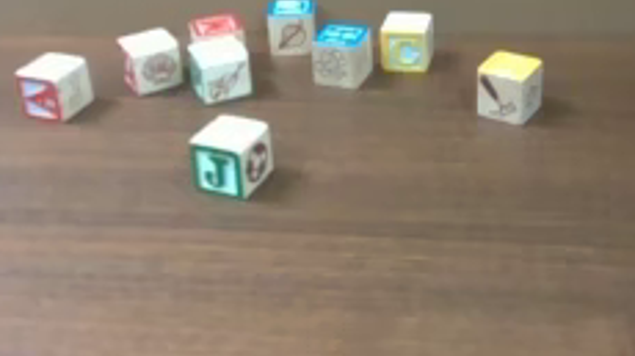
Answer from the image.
Input: The whitish wooden cube at pixel column 233, row 144 width? Report lengths in cm. Don't use digits.
Output: four centimetres
